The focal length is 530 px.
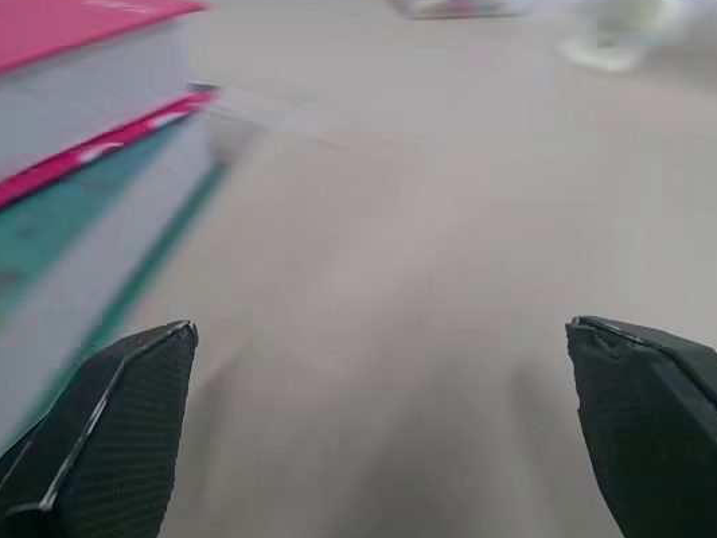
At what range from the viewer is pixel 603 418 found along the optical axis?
0.286 feet

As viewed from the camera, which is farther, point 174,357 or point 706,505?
point 174,357

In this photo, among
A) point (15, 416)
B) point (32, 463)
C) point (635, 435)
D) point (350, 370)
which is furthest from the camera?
point (350, 370)

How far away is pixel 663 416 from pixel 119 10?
17.2cm

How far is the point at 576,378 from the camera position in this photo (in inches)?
3.82

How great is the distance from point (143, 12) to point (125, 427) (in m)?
0.14

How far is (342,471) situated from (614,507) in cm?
4.5

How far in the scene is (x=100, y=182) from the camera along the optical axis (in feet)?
0.44

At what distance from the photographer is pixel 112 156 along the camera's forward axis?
5.61 inches

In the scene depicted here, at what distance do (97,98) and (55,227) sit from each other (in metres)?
0.04

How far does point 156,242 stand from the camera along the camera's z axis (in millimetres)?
147

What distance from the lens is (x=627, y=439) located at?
0.08 meters

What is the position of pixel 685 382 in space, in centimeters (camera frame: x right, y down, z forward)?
(4.3, 1.5, 7.0)

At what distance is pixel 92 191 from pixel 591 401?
121 millimetres

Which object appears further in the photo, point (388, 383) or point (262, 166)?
point (262, 166)

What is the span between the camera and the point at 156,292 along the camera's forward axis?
14.5 cm

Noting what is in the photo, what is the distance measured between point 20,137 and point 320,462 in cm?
10.6

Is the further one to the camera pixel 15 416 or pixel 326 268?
pixel 326 268

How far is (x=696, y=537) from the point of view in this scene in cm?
6.4

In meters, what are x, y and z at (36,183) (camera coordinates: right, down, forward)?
(-0.080, -0.021, 0.127)

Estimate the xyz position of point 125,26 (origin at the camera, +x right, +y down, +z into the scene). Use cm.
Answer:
(-6.5, -6.8, 14.4)

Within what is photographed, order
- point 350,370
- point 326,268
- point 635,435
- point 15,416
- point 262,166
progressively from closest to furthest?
point 635,435 → point 15,416 → point 350,370 → point 326,268 → point 262,166

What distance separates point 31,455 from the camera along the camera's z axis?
0.06m
